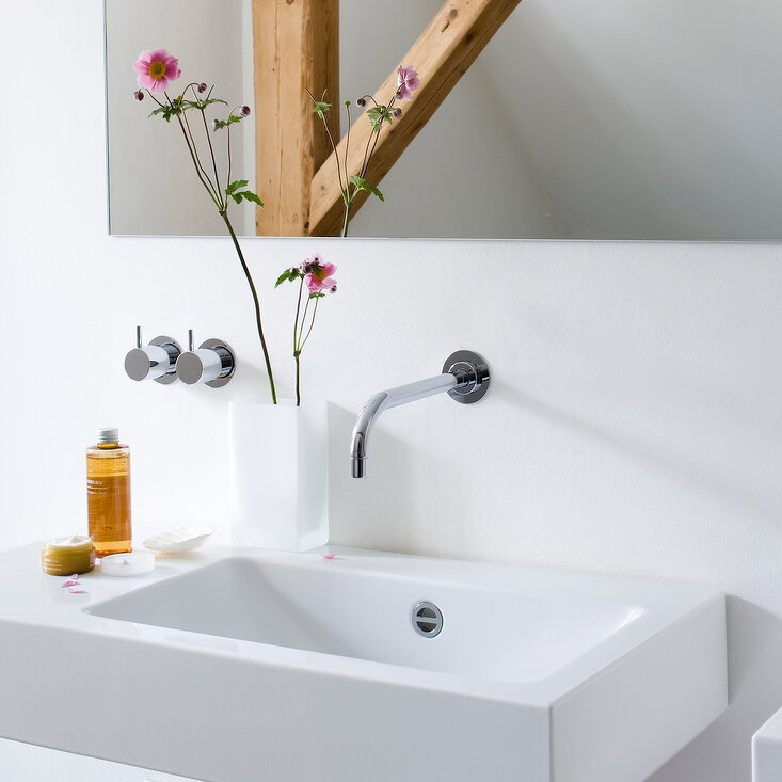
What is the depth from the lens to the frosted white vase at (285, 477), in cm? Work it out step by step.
Edges: (278, 404), (279, 551)
Physical size across the view ≈ 17.0 cm
Size in pixels = sqrt((279 - 278)^2 + (551 - 404)^2) = 147 px
Focal length ≈ 1220 px
Depth = focal length * physical size / size in pixels = 1220 * 17.0 / 147 = 141.1 cm
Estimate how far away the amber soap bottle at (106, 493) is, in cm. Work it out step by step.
Edges: (107, 428), (111, 555)
Physical size across the view ≈ 14.4 cm
Size in pixels = sqrt((111 - 107)^2 + (555 - 428)^2) = 127 px
Depth = focal length * physical size / size in pixels = 1220 * 14.4 / 127 = 138.3 cm
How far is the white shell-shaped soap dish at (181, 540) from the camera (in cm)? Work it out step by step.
Edges: (142, 546), (212, 532)
Physical size across the view ≈ 8.1 cm
Size in pixels = sqrt((212 - 142)^2 + (546 - 532)^2) = 71 px
Depth = focal length * physical size / size in pixels = 1220 * 8.1 / 71 = 139.2 cm
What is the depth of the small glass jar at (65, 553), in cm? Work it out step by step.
Edges: (41, 556), (95, 556)
Physical size across the view ≈ 5.8 cm
Size in pixels = 95 - 41 = 54 px
Depth = focal length * physical size / size in pixels = 1220 * 5.8 / 54 = 131.0 cm
